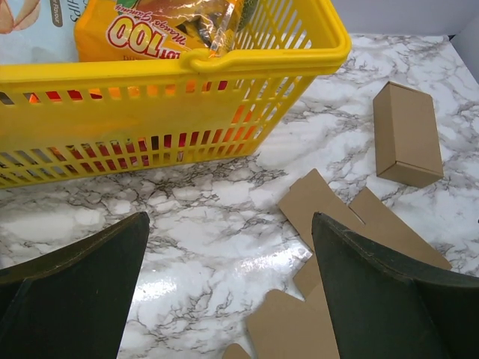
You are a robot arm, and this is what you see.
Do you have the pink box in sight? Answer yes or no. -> No
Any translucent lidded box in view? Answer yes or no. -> No
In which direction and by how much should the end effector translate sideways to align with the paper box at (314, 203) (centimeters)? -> Right by 12.0cm
